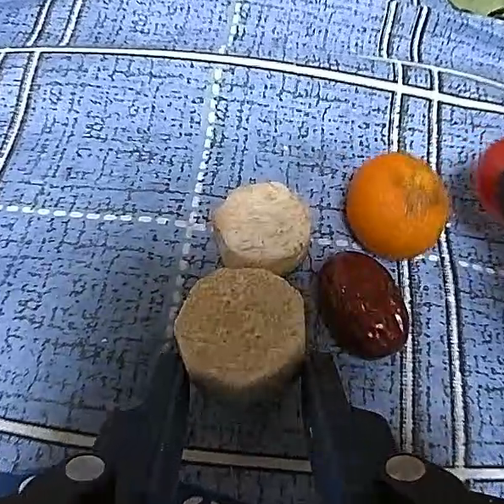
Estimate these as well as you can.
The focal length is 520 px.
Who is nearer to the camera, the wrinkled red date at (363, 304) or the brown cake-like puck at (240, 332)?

The brown cake-like puck is nearer.

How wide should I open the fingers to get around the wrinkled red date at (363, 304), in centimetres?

My estimate is 2.3 cm.

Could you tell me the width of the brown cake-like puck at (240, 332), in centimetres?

Around 2.9 cm, I'd say.

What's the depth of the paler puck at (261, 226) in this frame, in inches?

Looks like 5.7 in.

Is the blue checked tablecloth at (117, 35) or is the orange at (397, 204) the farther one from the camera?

That would be the blue checked tablecloth.

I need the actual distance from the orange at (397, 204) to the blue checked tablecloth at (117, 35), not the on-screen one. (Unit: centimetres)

Just about 14.1 cm.

